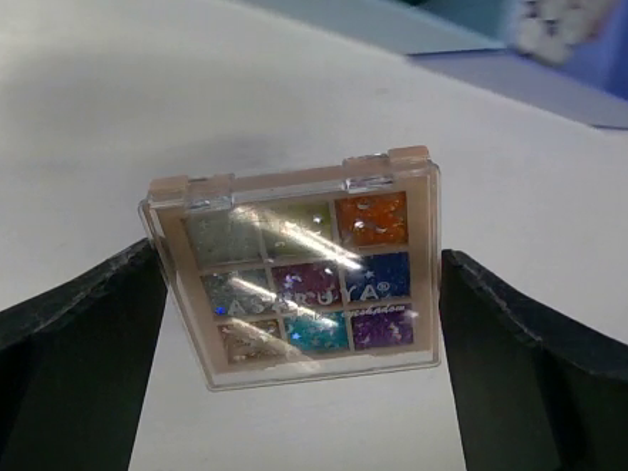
* **depth of the brown eyeshadow palette at [301, 272] (mm):** 142
* **the brown eyeshadow palette at [301, 272] aperture needed (mm):** 68
